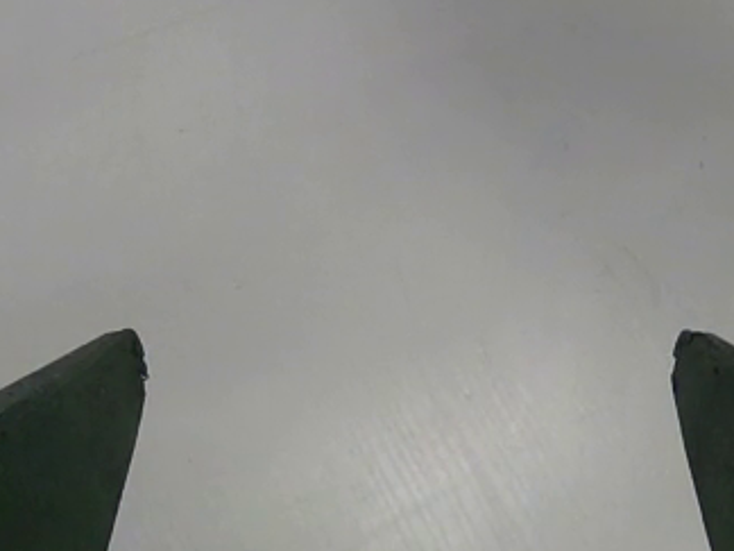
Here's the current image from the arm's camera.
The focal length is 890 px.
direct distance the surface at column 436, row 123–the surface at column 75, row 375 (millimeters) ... 351
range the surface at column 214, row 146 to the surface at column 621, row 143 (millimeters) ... 213
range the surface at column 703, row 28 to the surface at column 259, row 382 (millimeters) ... 320
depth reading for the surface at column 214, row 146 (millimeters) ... 434
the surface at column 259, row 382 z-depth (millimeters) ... 406
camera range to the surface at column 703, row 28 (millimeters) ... 496
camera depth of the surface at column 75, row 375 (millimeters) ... 124
